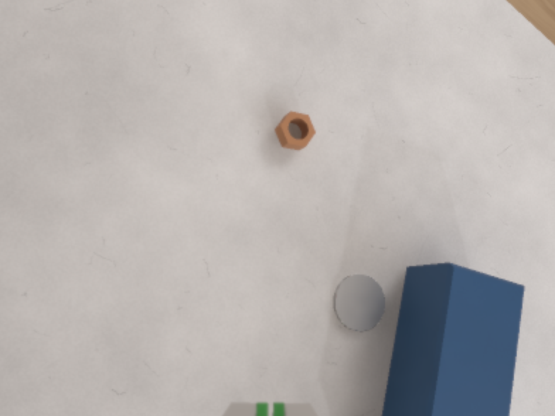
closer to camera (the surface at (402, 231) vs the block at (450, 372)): The block at (450, 372)
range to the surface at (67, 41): 9 in
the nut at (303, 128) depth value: 10 in
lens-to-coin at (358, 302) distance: 10 in
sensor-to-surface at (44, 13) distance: 8 in
